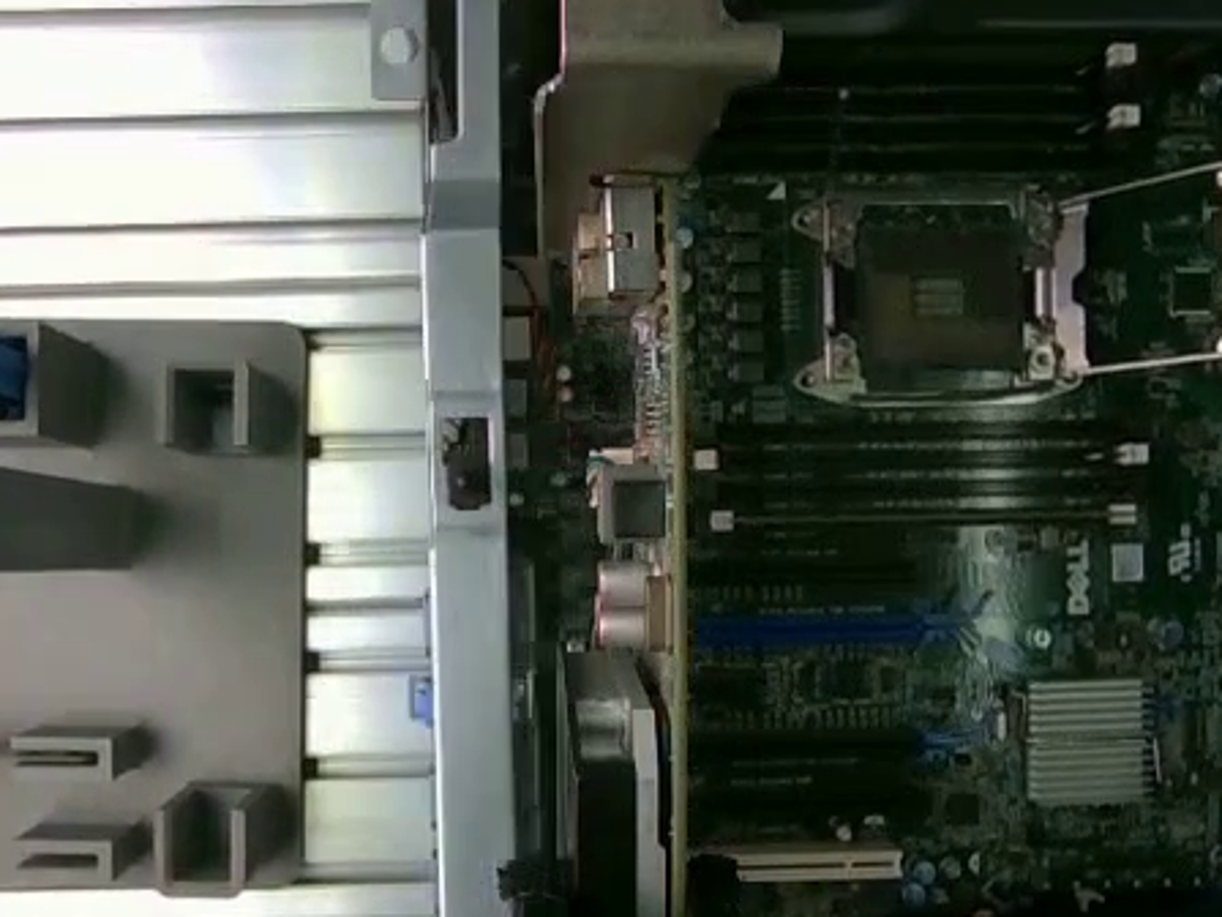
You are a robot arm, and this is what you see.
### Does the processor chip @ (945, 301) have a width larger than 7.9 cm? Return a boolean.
false

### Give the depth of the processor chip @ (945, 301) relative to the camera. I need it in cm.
About 37.7 cm from the camera.

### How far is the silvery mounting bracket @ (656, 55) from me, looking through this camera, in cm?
The depth is 12.4 cm.

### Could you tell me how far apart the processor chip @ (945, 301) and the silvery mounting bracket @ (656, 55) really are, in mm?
Just about 284 mm.

